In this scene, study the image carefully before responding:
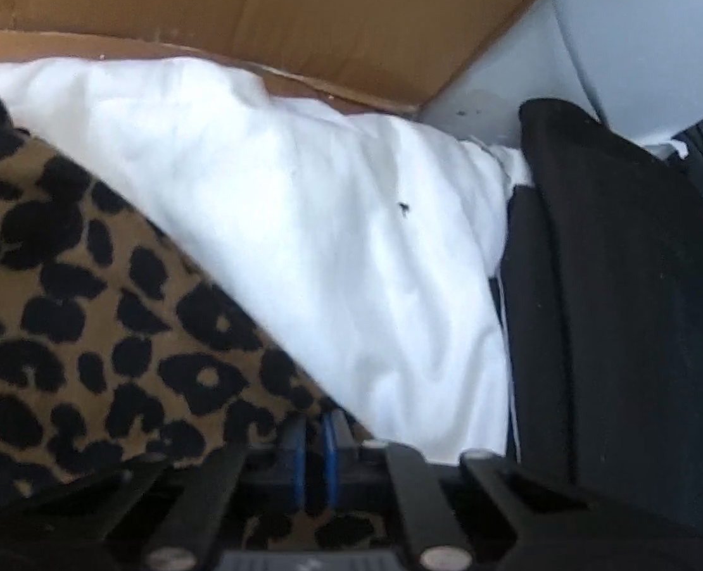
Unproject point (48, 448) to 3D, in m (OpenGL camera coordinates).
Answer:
(-0.092, -0.050, -0.114)

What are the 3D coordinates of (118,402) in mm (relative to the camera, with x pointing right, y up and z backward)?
(-73, -37, -131)

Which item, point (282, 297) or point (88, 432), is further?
point (282, 297)

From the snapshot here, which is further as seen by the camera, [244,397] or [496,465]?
[244,397]

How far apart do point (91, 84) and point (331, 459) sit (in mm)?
166

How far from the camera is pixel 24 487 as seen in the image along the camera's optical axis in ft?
0.346

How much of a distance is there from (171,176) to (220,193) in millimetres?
20

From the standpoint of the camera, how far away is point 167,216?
0.156 m

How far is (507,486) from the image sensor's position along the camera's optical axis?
3.10 inches

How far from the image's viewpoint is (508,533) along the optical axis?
62 mm

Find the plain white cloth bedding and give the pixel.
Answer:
[314, 220]

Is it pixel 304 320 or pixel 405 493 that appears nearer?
pixel 405 493

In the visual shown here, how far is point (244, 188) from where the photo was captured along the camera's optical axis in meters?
0.161

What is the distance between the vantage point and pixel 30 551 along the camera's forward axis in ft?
0.151

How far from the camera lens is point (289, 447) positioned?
10.4cm

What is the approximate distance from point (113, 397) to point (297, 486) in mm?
75

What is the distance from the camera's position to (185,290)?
0.472ft
